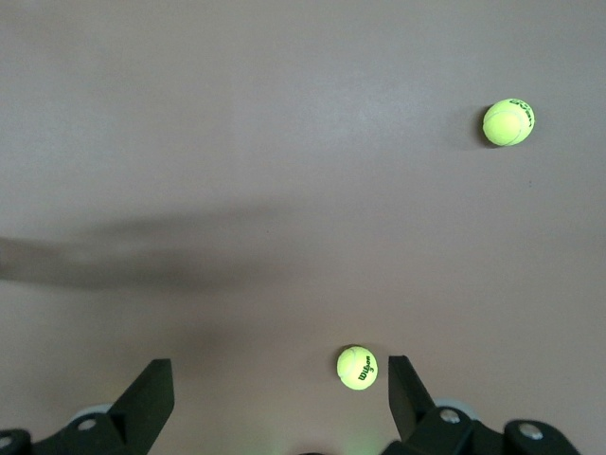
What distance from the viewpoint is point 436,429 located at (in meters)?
0.10

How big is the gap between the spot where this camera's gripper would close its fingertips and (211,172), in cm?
46.3

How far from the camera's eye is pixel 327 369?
0.66 metres

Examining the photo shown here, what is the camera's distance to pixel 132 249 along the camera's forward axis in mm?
606

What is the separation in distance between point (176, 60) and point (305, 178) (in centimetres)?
26.1

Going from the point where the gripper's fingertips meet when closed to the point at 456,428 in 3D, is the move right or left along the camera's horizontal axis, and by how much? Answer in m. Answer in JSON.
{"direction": "right", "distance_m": 0.052}

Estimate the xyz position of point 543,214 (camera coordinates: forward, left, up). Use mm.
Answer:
(597, -393, 23)

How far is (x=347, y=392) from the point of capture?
0.67m

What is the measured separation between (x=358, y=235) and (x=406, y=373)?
47.8 centimetres

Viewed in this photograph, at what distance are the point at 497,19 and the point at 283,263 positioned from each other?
1.608ft

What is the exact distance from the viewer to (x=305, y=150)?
573mm

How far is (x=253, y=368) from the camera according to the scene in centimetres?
65.5

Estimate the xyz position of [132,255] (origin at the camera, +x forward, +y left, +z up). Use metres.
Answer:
(0.608, 0.289, -0.044)

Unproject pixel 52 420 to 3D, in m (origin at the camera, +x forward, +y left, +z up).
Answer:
(0.675, 0.469, -0.355)

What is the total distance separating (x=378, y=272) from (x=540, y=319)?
30.4 cm

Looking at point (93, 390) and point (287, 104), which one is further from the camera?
point (93, 390)

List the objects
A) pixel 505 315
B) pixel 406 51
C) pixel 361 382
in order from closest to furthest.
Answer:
pixel 406 51, pixel 361 382, pixel 505 315

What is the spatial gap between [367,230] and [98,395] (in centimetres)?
57.1

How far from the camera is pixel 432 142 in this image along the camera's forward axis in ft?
1.88

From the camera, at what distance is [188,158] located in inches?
22.64

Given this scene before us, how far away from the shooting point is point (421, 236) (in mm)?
604

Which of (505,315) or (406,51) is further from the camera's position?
(505,315)

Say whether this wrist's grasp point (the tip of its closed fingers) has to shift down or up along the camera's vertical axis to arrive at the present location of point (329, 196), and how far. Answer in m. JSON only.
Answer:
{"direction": "up", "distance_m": 0.111}

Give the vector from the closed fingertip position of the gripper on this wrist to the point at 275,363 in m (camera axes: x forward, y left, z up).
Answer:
(0.490, 0.043, -0.180)

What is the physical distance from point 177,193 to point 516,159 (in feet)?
1.78

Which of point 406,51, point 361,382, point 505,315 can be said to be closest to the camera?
point 406,51

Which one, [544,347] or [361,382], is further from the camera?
[544,347]
